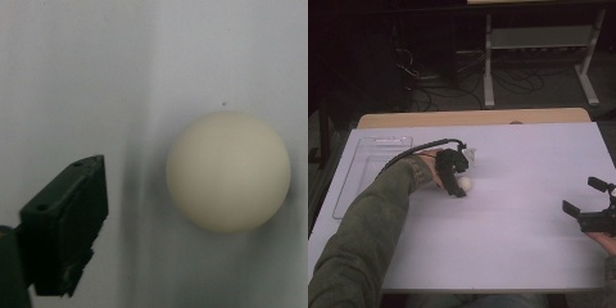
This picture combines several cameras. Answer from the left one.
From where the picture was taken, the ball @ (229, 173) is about 3 in away.
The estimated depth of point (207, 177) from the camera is 3 in.
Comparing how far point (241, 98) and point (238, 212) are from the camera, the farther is point (241, 98).
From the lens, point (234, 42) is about 4 in away.
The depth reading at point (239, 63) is 4 in.
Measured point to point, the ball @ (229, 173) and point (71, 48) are 4 in apart.
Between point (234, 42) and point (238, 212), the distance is 3 in.
